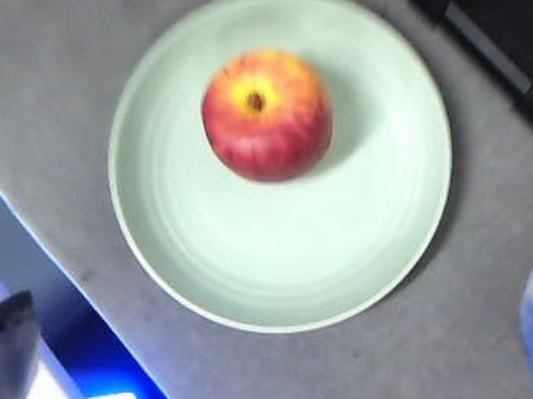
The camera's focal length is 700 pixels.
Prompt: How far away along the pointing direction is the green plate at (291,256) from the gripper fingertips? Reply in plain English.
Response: The green plate is 261 millimeters ahead.

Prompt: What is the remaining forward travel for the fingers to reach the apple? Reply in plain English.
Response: Looks like 241 millimeters.

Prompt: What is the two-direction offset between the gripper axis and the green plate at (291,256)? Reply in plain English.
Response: Move 3 millimeters right and 125 millimeters down.

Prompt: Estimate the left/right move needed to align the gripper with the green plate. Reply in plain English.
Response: Something like 3 millimeters right.

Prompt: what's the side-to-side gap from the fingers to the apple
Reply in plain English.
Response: My estimate is 10 millimeters left.

